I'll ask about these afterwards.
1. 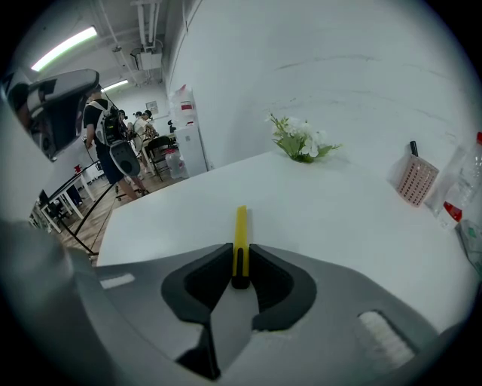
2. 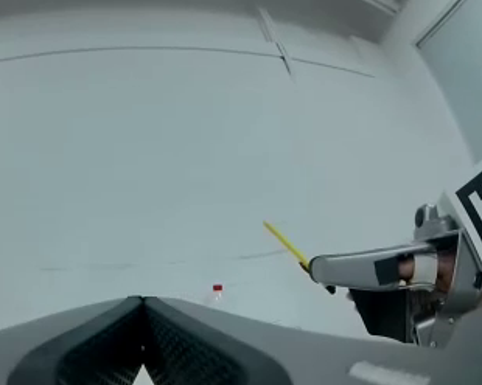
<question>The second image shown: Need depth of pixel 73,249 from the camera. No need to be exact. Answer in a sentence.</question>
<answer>The depth is 0.6 metres.</answer>
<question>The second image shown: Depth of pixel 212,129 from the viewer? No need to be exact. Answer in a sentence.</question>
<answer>That's 1.0 metres.</answer>
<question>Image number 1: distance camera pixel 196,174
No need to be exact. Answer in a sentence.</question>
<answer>It's about 1.6 metres away.</answer>
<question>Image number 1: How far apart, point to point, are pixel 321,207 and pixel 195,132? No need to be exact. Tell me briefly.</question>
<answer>~1.5 metres</answer>
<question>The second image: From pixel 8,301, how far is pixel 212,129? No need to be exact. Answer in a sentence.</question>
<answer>My estimate is 1.1 metres.</answer>
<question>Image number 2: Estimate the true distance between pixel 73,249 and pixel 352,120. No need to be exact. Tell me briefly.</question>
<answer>Looks like 1.6 metres.</answer>
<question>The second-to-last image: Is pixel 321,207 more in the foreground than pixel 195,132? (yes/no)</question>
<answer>Yes.</answer>
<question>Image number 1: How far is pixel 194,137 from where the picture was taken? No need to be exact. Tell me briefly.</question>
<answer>1.3 metres.</answer>
